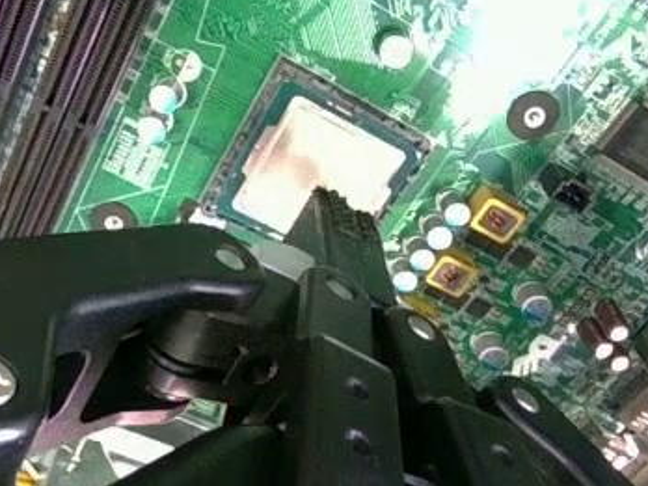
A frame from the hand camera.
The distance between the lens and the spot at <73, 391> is 3.8 in.
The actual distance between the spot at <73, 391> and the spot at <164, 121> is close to 3.5 in.
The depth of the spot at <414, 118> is 7.0 in.
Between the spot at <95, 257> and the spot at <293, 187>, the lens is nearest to the spot at <95, 257>.
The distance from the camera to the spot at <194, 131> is 7.0 in.
